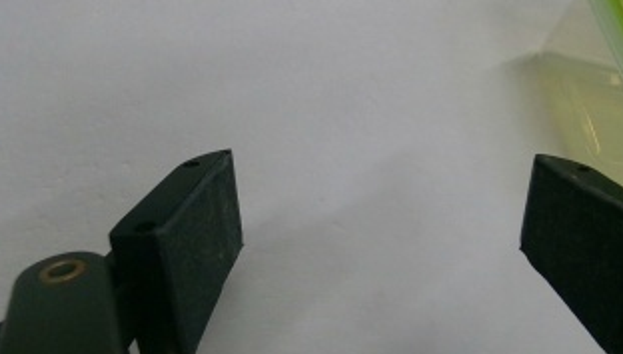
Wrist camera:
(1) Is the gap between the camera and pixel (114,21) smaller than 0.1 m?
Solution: No.
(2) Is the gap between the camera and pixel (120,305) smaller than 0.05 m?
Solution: No.
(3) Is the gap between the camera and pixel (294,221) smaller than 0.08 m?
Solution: No.
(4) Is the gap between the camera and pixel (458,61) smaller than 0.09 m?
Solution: No.
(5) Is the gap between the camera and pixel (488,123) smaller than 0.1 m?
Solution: No.
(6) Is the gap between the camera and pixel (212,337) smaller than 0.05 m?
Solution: No.
